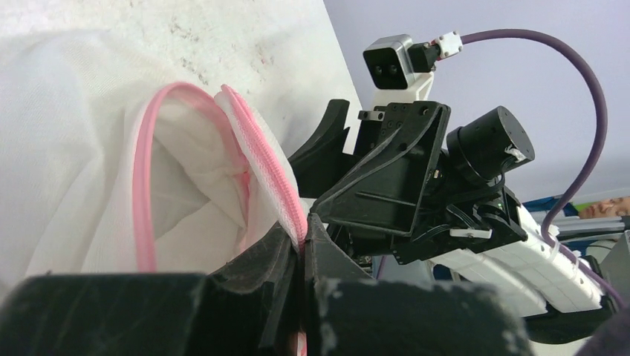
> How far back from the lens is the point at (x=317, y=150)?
0.289 m.
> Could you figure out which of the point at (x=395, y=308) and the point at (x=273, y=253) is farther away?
The point at (x=273, y=253).
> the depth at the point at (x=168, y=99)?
0.226 m.
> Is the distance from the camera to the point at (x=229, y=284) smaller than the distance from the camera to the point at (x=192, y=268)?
Yes.
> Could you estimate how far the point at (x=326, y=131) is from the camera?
0.296 m.
